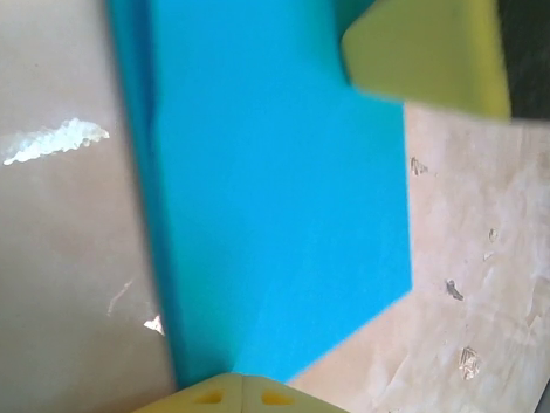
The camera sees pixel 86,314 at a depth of 7.1 centimeters.
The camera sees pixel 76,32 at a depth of 6.7 centimeters.
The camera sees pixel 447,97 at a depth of 9.6 centimeters.
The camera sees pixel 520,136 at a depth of 23.2 centimeters.
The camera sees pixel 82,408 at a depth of 7.1 centimeters.
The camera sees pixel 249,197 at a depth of 9.5 centimeters.
